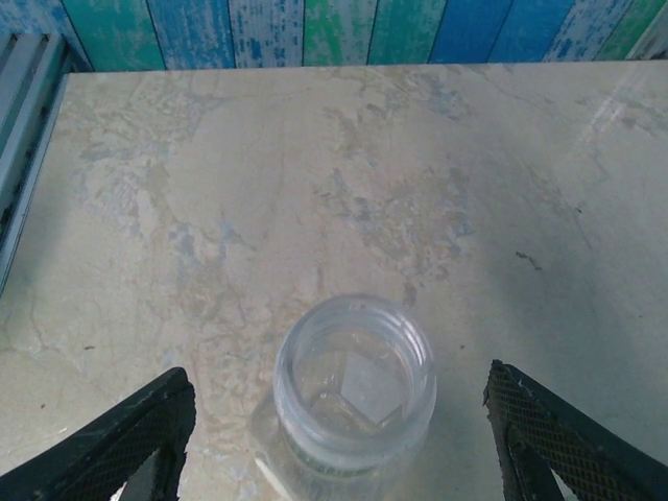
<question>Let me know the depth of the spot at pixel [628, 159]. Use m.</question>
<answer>0.386</answer>
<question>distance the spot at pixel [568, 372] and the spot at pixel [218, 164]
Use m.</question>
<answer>0.301</answer>
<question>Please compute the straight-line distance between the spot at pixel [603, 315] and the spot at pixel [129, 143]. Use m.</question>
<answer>0.396</answer>
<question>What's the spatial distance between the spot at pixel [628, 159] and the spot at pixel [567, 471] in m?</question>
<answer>0.423</answer>
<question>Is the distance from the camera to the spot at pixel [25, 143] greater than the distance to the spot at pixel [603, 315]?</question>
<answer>Yes.</answer>
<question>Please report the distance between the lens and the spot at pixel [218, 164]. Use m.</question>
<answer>0.341</answer>
